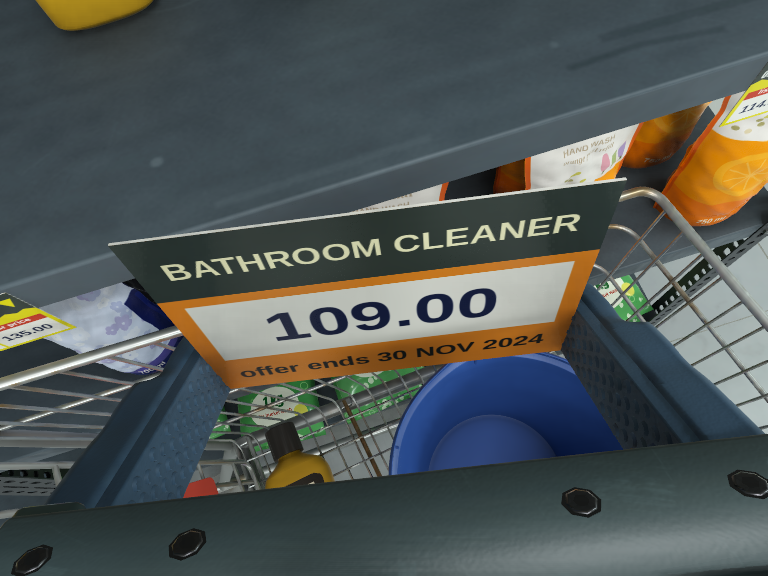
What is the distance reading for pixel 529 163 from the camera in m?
0.487

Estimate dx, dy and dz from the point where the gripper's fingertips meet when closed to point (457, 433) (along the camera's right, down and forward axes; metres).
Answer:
(0.090, 0.168, 0.499)

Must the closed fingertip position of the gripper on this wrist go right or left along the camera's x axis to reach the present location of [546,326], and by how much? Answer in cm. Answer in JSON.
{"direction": "right", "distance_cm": 4.3}

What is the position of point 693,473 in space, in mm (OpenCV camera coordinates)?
(40, 24, 68)

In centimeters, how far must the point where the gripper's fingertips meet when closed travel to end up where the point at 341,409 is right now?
55.7

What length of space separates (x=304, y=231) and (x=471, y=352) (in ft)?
0.233

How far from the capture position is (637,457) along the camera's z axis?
0.072 m

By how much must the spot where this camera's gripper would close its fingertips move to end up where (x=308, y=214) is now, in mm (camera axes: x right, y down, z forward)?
(-51, -61, 183)

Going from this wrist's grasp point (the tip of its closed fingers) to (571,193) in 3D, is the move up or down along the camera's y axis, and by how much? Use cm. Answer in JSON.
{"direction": "up", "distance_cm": 3.2}

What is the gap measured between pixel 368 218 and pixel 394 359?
6.2cm

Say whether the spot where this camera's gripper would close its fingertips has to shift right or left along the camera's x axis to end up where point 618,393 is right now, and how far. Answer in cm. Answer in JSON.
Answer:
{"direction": "right", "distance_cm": 5.0}

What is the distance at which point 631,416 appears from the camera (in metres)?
0.112

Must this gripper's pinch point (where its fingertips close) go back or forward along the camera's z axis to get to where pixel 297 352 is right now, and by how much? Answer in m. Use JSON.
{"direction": "back", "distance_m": 0.018}

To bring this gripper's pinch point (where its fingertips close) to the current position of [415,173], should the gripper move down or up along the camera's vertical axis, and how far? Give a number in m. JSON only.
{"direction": "up", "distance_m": 0.087}

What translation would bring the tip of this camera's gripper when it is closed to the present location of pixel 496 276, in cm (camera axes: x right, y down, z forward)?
(2.4, -1.6, -4.1)

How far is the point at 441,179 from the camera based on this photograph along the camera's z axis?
355 millimetres

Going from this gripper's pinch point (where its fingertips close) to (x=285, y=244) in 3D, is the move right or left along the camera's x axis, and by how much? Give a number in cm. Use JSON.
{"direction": "left", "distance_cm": 2.1}

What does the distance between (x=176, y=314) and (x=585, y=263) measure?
0.096 meters

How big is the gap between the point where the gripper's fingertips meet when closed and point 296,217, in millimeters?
200

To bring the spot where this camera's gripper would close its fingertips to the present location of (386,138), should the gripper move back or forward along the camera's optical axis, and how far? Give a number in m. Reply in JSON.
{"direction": "forward", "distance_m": 0.173}
